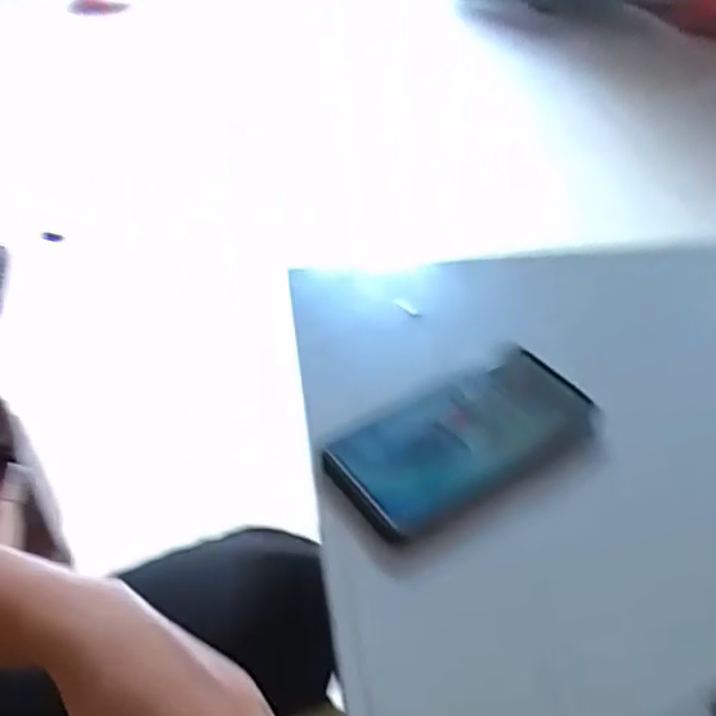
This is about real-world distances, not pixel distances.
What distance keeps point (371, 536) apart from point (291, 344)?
4.594ft

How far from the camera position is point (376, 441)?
0.43 meters

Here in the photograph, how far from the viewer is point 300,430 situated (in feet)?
6.63

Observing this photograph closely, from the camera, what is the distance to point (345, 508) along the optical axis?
0.41 m

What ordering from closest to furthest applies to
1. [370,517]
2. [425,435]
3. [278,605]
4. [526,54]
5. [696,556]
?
[370,517] → [425,435] → [278,605] → [696,556] → [526,54]

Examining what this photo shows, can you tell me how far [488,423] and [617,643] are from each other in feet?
1.04

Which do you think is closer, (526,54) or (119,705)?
(119,705)

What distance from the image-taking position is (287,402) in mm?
1968

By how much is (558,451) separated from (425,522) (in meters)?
0.10

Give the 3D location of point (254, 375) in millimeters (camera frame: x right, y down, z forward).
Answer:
(-277, 48, 1922)

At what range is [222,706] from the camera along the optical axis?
0.981 ft

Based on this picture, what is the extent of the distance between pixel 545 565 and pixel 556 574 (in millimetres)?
13

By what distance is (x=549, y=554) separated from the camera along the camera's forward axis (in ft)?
2.06

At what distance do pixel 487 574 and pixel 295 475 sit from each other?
1.55 meters

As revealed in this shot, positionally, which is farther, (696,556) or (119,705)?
(696,556)

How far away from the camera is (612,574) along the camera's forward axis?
62.2 centimetres

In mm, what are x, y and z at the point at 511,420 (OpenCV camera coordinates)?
(97, 40, 454)

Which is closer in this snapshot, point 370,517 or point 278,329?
point 370,517

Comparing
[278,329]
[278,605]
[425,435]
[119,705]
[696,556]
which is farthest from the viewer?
[278,329]

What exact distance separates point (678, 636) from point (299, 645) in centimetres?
32.6

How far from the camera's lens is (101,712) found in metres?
0.29

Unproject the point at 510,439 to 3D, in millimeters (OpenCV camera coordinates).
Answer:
(94, 51, 446)

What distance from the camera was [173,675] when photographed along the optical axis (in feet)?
0.98
